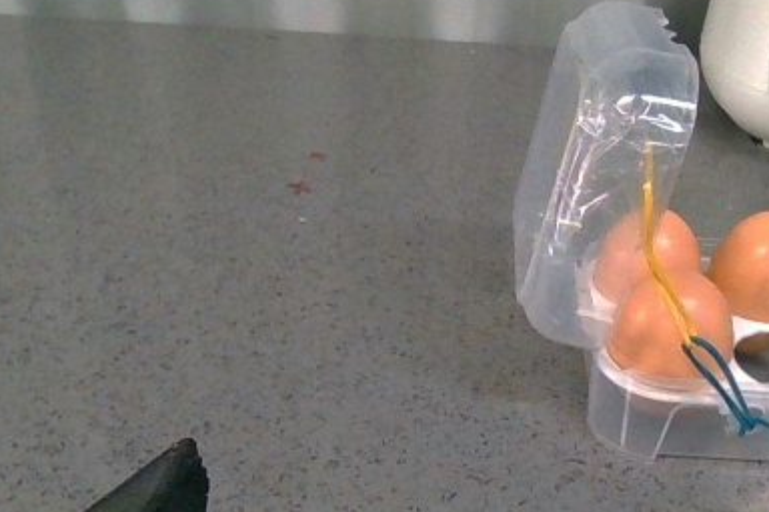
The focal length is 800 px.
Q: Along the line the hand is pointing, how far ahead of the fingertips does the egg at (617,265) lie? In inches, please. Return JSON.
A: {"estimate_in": 5.5}
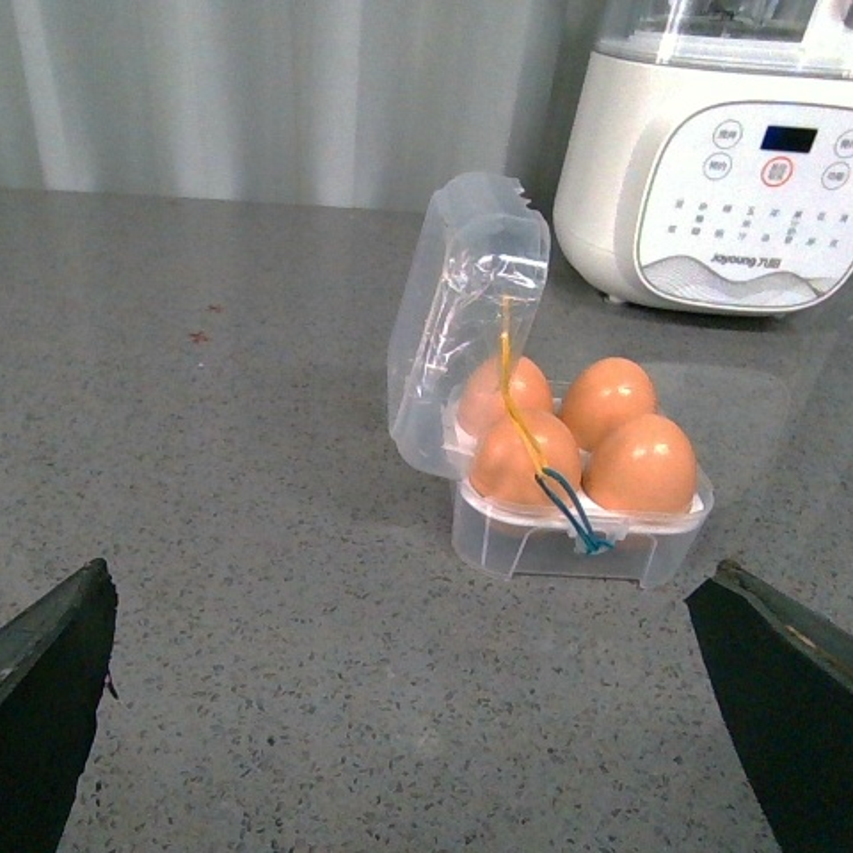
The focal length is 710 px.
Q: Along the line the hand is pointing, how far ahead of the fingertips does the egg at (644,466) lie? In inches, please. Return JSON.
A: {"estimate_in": 5.4}
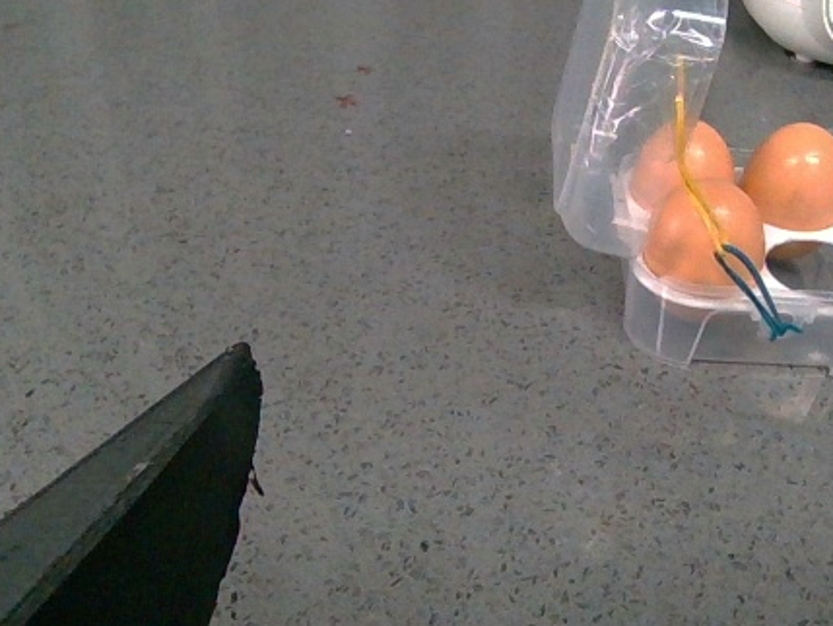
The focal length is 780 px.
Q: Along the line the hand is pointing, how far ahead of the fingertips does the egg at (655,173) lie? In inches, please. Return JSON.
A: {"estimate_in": 5.5}
